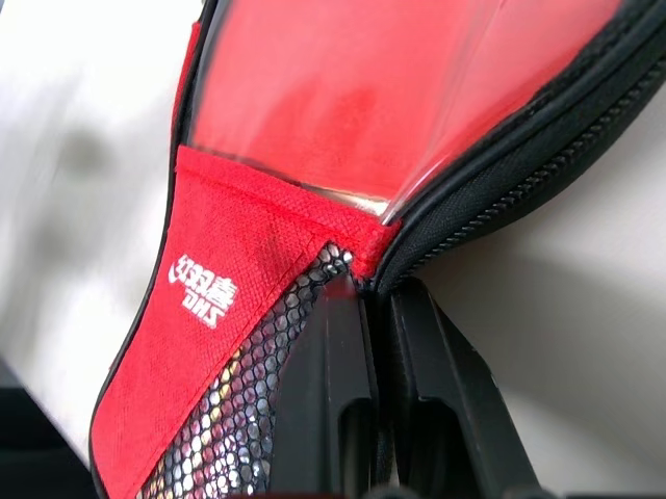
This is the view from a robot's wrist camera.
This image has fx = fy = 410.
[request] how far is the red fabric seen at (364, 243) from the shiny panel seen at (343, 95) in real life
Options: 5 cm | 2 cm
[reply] 5 cm
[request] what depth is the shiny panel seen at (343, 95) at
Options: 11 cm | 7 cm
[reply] 11 cm
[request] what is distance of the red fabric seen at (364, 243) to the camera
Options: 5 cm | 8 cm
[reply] 8 cm
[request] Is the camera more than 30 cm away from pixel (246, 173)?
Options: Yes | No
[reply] No
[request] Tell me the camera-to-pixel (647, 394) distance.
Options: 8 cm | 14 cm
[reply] 8 cm
